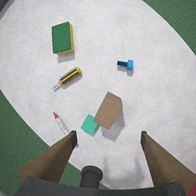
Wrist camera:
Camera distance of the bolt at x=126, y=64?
~32.1 centimeters
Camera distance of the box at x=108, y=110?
~27.5 centimeters
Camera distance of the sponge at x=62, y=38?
~31.8 centimeters
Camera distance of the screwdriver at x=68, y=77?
~34.9 centimeters
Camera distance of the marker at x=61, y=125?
~38.9 centimeters
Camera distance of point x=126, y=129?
~38.0 centimeters
